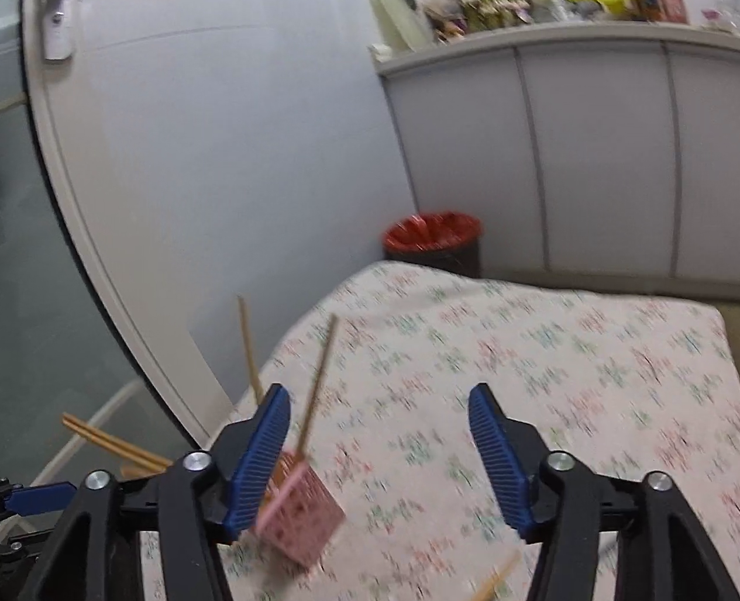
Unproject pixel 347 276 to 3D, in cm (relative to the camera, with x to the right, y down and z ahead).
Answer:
(-5.3, -5.7, 86.3)

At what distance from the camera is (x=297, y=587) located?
9.32 inches

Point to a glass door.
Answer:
[2, 210]

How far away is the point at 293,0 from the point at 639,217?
3.363 feet

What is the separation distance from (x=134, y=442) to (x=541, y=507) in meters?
0.446

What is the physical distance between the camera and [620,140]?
0.671 meters

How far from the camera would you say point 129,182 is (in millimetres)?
427

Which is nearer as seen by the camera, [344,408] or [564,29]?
[344,408]

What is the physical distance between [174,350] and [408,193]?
858 millimetres

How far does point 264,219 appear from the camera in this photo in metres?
0.649

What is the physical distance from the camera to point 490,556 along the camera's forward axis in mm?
225

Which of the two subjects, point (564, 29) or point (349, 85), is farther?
point (349, 85)

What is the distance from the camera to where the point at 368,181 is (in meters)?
0.903

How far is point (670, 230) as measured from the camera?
2.296ft

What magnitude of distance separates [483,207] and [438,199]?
14.2cm

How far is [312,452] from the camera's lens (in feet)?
1.227

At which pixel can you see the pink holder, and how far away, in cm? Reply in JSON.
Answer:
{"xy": [302, 520], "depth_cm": 24.8}

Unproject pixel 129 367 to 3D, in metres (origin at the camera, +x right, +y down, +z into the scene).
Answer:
(-0.286, 0.079, 0.355)

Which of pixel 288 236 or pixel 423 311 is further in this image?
pixel 288 236
